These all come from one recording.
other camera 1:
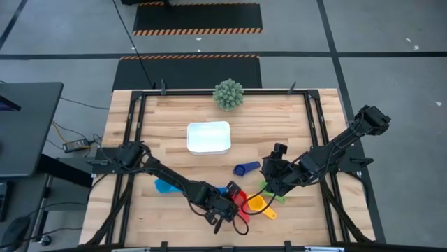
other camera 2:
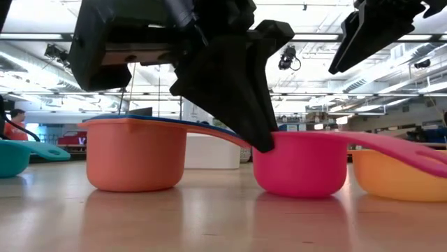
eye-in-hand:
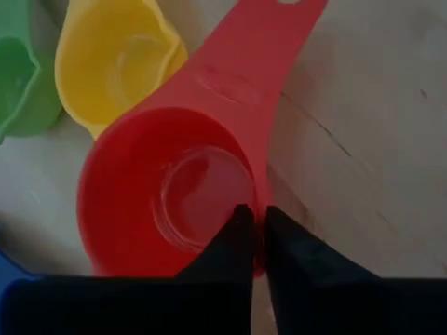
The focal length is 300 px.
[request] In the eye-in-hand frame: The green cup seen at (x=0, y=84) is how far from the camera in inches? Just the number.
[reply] 7
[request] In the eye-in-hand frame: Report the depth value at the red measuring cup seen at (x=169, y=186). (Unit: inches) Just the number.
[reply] 6
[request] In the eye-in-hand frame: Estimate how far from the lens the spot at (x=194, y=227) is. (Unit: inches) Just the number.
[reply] 6
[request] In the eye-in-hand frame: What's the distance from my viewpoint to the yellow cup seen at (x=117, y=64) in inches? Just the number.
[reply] 7
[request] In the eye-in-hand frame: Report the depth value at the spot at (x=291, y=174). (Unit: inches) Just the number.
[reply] 5
